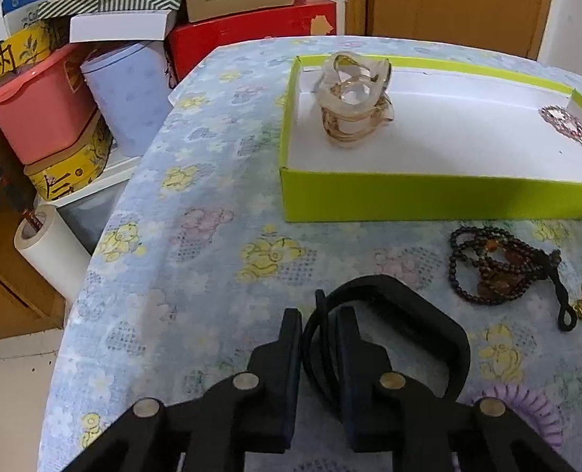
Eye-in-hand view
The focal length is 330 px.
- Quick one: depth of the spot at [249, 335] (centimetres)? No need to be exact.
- Roughly 13 centimetres
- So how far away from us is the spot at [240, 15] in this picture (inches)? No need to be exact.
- Roughly 23 inches
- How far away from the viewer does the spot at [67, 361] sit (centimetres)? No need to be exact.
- Roughly 12 centimetres
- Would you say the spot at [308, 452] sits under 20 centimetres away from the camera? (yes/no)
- Yes
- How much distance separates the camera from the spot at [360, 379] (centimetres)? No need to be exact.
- Roughly 8 centimetres
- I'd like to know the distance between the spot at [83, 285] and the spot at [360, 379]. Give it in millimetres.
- Roughly 148 millimetres
